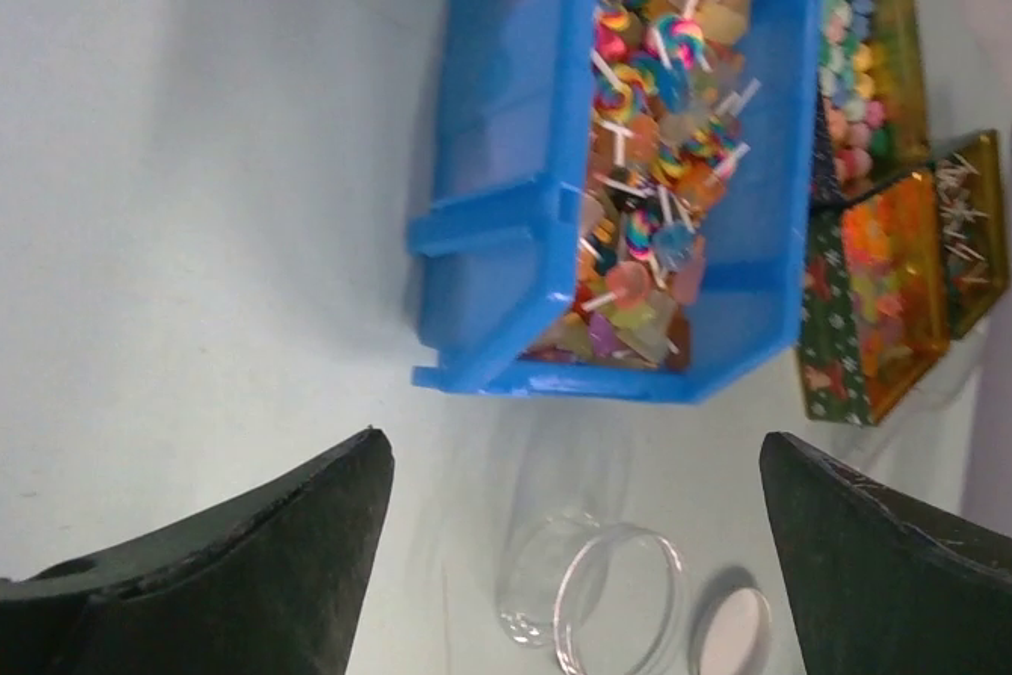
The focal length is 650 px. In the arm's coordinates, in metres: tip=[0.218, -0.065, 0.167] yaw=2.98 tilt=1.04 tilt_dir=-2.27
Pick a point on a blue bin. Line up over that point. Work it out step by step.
Blue bin: at (493, 237)
Going straight down, the gripper lands at: (317, 394)
Gap right in the image ≈ 0.037 m
Gap up in the image ≈ 0.061 m
Image right, in the arm's axes = (cos(yaw), sin(yaw)) = (cos(2.98), sin(2.98)) = (-0.987, 0.161)
Image up, in the arm's axes = (-sin(yaw), cos(yaw)) = (-0.161, -0.987)
Move = gap right × image right + gap up × image up = 0.037 × (-0.987, 0.161) + 0.061 × (-0.161, -0.987) = (-0.046, -0.054) m
Goal = tip + move = (0.218, -0.065) + (-0.046, -0.054) = (0.172, -0.119) m
Length of the move = √((-0.046)² + (-0.054)²) = 0.071 m
Lined up before the move (within 0.02 m)? 0.071 ≥ 0.02, so no
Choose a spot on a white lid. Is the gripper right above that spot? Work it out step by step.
White lid: at (733, 633)
Going straight down, the gripper lands at: (317, 394)
Gap right in the image ≈ 0.295 m
Gap up in the image ≈ -0.194 m
Image right, in the arm's axes = (cos(yaw), sin(yaw)) = (cos(2.98), sin(2.98)) = (-0.987, 0.161)
Image up, in the arm's axes = (-sin(yaw), cos(yaw)) = (-0.161, -0.987)
Move = gap right × image right + gap up × image up = 0.295 × (-0.987, 0.161) + (-0.194) × (-0.161, -0.987) = (-0.260, 0.239) m
Goal = tip + move = (0.218, -0.065) + (-0.260, 0.239) = (-0.042, 0.174) m
Length of the move = √((-0.260)² + 0.239²) = 0.353 m
Lined up (within 0.02 m)? 0.353 ≥ 0.02, so no
